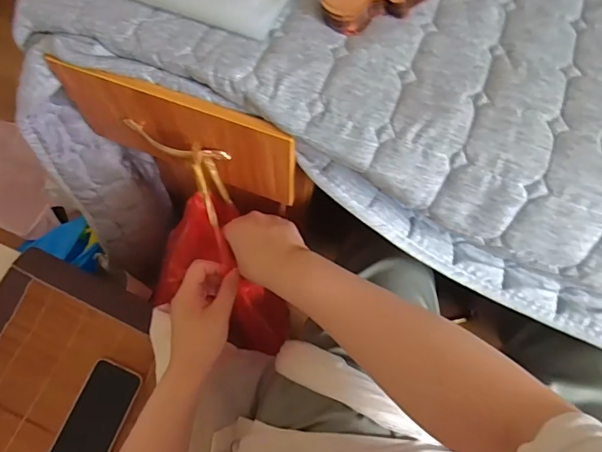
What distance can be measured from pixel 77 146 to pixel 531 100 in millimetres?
548

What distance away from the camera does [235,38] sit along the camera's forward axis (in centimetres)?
40.5

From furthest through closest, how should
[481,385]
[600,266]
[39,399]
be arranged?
[39,399]
[600,266]
[481,385]

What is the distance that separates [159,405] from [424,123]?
1.215 feet

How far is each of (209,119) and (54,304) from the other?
1.283 ft

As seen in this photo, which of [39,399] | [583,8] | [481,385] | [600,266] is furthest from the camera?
[39,399]

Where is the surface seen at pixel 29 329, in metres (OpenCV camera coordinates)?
(-0.390, 0.147, 0.611)

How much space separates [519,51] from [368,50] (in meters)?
0.140

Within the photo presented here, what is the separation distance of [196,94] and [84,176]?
0.932ft

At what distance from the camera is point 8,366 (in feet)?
1.950

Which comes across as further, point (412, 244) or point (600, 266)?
point (412, 244)

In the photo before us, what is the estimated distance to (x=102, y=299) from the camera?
77.0 centimetres

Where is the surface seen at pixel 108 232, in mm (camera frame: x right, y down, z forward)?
(-311, 9, 680)

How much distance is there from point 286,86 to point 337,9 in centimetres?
9.7

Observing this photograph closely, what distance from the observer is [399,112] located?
0.384 metres

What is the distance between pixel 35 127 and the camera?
1.735 feet

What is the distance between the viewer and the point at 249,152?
0.465 metres

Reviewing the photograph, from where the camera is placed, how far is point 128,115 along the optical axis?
0.492 m

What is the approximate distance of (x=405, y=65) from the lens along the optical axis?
1.323 ft

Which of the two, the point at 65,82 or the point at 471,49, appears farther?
the point at 65,82

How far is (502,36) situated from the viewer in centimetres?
42.3

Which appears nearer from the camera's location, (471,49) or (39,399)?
(471,49)

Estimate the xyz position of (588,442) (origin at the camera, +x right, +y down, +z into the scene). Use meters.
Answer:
(0.174, 0.130, 0.296)
